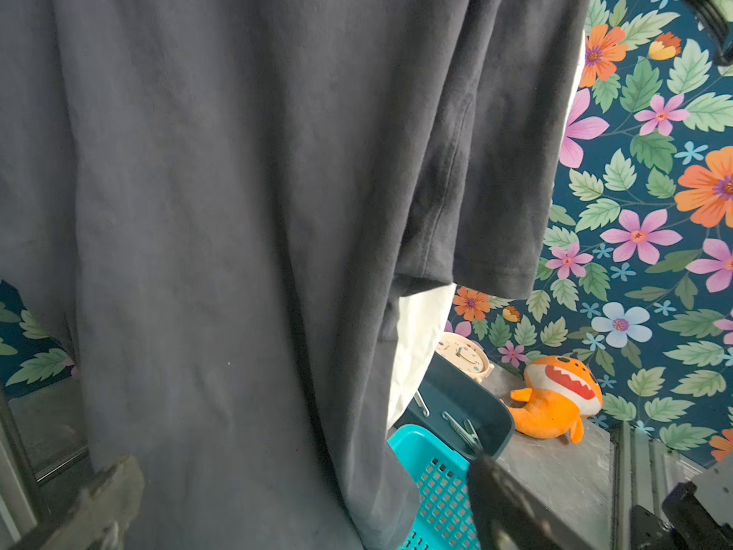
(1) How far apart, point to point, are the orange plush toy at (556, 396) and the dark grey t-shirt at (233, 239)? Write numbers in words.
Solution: Sixty-nine centimetres
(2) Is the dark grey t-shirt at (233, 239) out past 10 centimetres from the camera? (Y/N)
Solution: Y
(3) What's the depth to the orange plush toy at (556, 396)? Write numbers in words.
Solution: Sixty-eight centimetres
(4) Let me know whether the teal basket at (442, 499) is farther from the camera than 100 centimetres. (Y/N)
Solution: N
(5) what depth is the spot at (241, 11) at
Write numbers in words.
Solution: Fourteen centimetres
